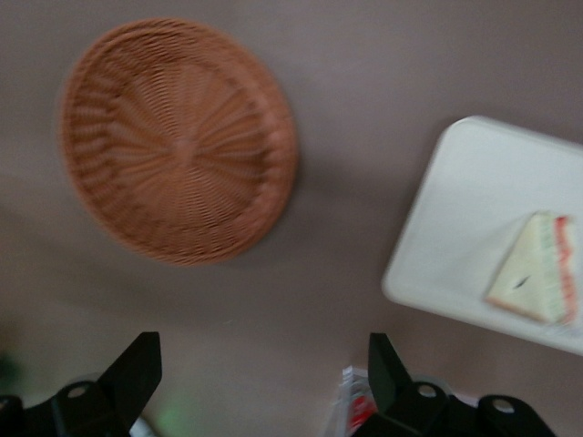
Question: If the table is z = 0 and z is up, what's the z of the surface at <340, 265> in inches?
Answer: 0.0

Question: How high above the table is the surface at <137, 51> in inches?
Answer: 1.4

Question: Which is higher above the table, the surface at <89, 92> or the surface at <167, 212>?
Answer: surface at <89, 92>

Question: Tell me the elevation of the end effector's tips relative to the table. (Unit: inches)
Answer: 13.0

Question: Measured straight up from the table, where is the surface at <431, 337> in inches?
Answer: 0.0

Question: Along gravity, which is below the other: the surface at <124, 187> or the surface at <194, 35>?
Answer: surface at <124, 187>

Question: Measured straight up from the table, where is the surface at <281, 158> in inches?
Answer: 1.6

